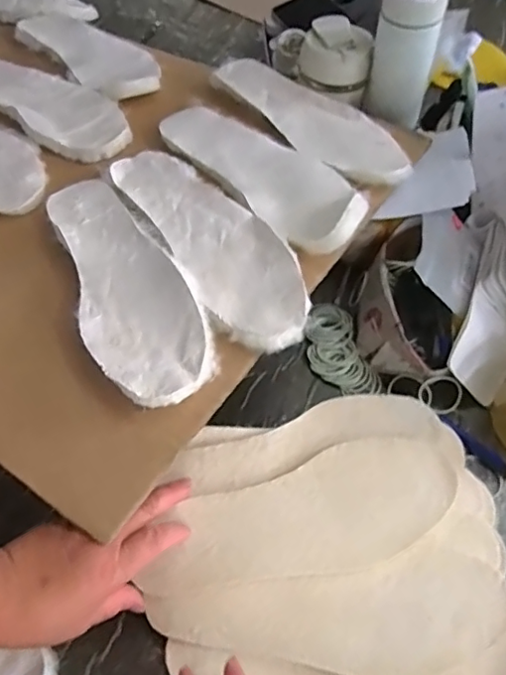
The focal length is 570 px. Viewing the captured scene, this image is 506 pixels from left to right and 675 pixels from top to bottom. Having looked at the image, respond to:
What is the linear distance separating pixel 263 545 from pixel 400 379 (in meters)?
0.212

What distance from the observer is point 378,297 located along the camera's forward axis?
567 mm

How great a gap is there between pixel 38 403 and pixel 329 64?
46.9 cm

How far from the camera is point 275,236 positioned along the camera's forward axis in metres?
0.502

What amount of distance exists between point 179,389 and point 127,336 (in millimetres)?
73

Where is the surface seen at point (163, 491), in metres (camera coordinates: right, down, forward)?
(-0.070, 0.120, 0.452)

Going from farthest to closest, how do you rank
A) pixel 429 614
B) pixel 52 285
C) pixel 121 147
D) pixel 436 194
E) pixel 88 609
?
pixel 121 147 > pixel 436 194 > pixel 52 285 > pixel 429 614 > pixel 88 609

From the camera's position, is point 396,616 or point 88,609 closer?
point 88,609

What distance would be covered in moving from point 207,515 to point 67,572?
4.56 inches

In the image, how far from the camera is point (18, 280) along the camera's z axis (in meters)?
0.512

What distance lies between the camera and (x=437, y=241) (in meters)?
0.547

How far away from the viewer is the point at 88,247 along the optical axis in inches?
20.34

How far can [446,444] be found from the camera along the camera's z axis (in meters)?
0.506

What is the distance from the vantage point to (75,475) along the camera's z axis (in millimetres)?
416

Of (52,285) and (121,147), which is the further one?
(121,147)

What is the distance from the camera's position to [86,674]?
1.421 feet

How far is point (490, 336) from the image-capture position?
54.2cm

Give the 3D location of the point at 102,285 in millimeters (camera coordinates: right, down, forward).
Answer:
(-129, -45, 492)

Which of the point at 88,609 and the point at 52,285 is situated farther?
the point at 52,285

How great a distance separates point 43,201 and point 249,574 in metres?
0.397

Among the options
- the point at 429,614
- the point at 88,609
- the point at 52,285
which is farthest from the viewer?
the point at 52,285

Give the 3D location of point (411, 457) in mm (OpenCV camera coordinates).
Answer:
(135, 102, 492)

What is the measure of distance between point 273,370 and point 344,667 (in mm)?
264
